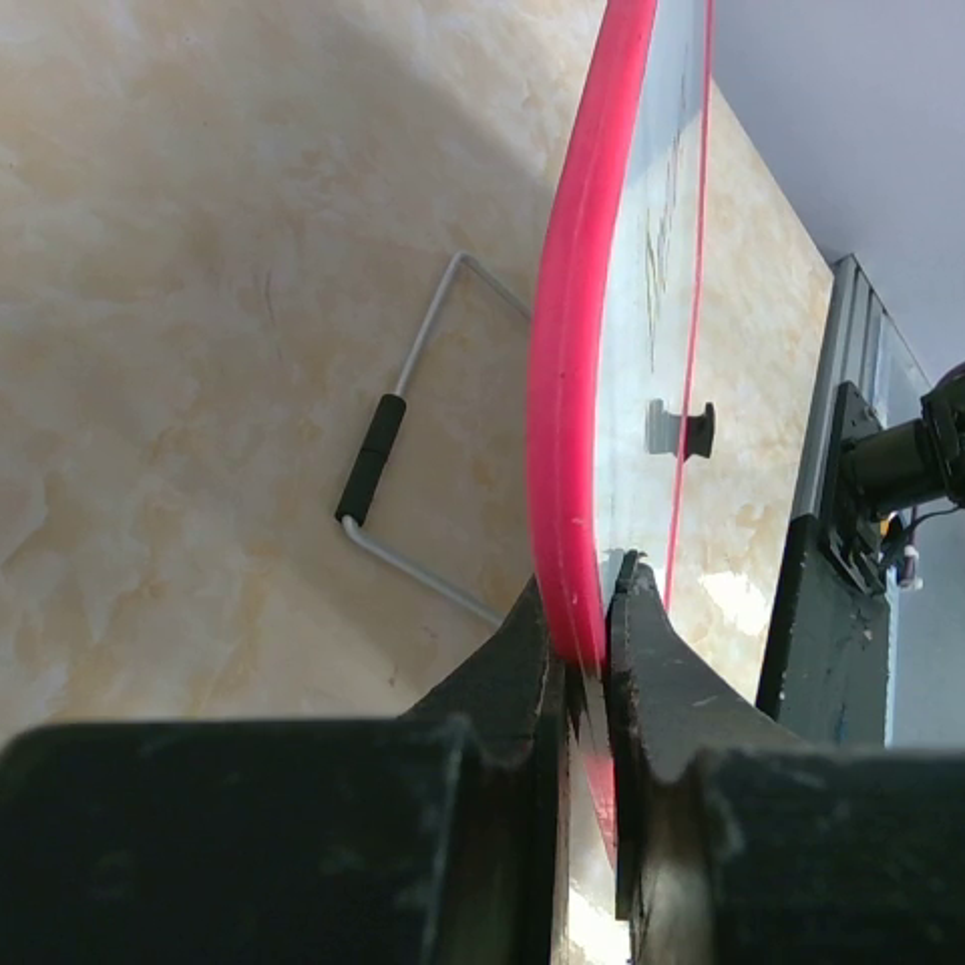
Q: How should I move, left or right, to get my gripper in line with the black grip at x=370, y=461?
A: left
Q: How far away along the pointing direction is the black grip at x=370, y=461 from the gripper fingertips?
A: about 9.9 cm
